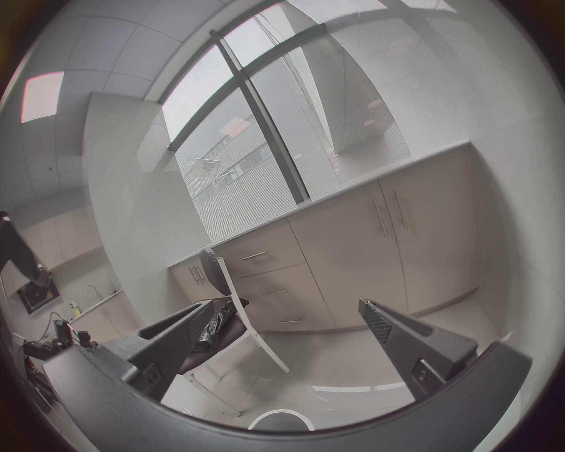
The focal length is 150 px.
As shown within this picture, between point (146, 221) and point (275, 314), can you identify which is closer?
point (275, 314)

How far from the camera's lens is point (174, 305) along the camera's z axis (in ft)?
3.511

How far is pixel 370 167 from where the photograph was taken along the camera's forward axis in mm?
884

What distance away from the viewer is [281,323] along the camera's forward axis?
0.843m

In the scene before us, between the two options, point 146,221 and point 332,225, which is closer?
point 332,225

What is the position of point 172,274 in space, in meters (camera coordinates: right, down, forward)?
(-1.001, 0.442, 1.155)

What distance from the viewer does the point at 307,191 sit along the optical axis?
41.81 inches

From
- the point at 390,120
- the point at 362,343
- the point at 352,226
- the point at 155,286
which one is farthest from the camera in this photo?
the point at 155,286

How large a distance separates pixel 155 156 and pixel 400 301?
2.342 meters

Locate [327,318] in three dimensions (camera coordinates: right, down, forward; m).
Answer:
(0.235, 0.490, 0.710)

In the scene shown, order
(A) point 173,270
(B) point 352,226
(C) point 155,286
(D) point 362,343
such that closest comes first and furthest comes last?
1. (B) point 352,226
2. (D) point 362,343
3. (C) point 155,286
4. (A) point 173,270

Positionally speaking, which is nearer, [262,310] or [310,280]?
[310,280]

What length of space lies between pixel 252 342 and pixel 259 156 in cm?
142.5

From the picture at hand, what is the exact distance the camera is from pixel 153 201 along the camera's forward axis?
1.183 meters

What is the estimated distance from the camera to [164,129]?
4.627 ft

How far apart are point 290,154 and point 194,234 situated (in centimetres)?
125.7

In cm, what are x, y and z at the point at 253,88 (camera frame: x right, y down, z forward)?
(-22.6, -106.9, 93.2)

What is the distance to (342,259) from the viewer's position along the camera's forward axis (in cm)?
59.3

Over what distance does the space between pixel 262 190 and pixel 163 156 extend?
1.313 metres

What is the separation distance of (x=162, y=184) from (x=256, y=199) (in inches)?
41.92

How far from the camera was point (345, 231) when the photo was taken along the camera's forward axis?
55.8 cm

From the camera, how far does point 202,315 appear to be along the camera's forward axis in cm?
7.3

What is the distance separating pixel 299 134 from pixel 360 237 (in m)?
0.818
